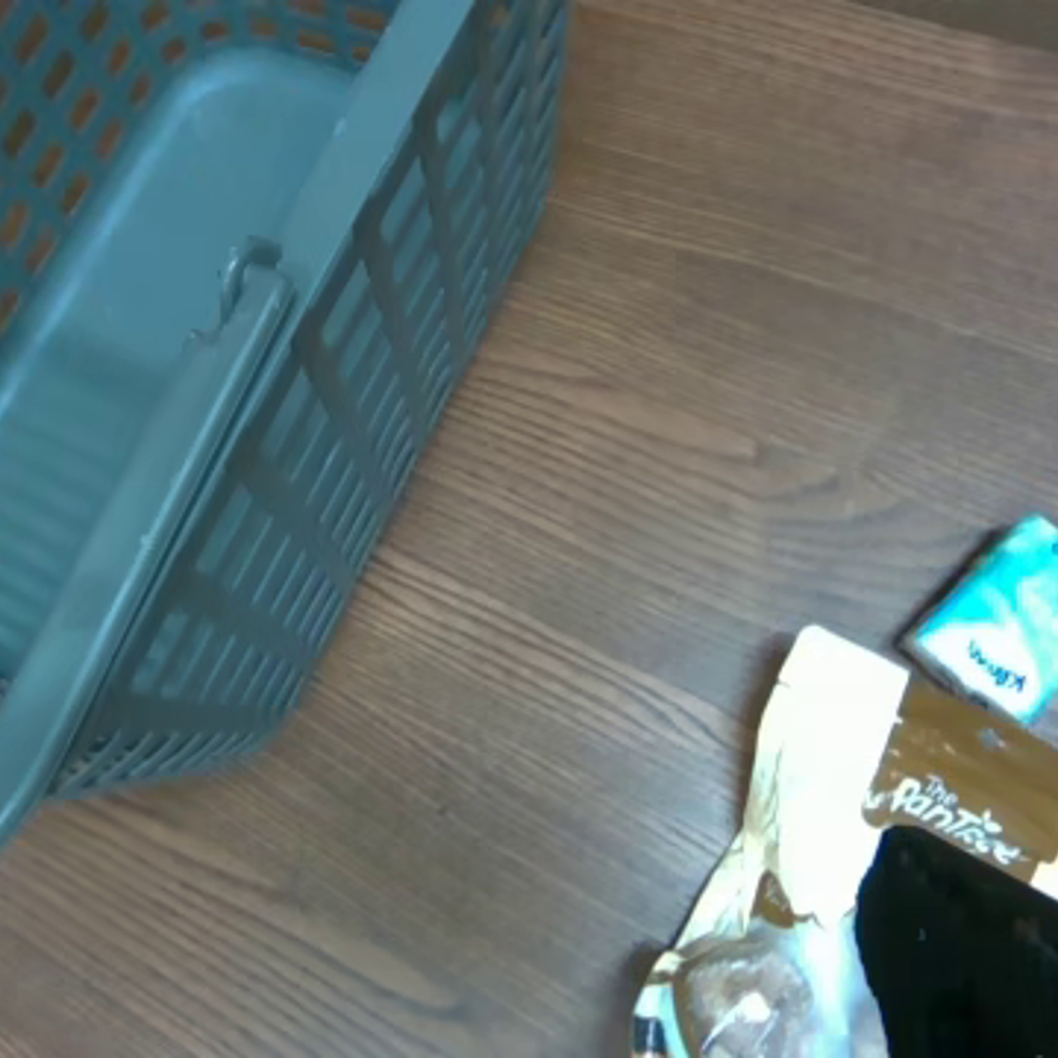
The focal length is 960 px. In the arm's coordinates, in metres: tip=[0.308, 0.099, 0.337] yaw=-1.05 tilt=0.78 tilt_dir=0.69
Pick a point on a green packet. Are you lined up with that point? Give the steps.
Green packet: at (1035, 603)
Spot straight below the gripper: (520, 843)
Offset right in the picture ≈ 0.210 m
Offset up in the picture ≈ 0.091 m
Picture right, in the arm's axes = (cos(yaw), sin(yaw)) = (cos(-1.05), sin(-1.05)) = (0.498, -0.867)
Picture up, in the arm's axes = (-sin(yaw), cos(yaw)) = (0.867, 0.498)
Move = offset right * picture right + offset up * picture up = 0.210 * (0.498, -0.867) + 0.091 * (0.867, 0.498) = (0.183, -0.137) m
Goal = tip + move = (0.308, 0.099) + (0.183, -0.137) = (0.491, -0.038) m
Length of the move = sqrt(0.183^2 + (-0.137)^2) = 0.229 m
Lined up (within 0.02 m)? 0.229 >= 0.02, so no
